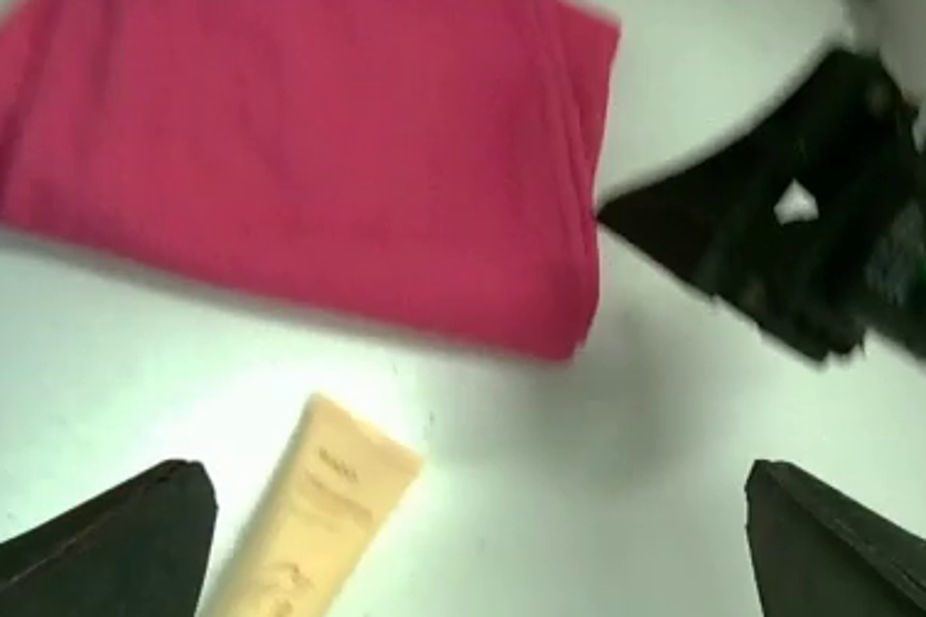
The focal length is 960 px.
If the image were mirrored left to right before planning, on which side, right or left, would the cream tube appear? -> right
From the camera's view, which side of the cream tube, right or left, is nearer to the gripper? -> right
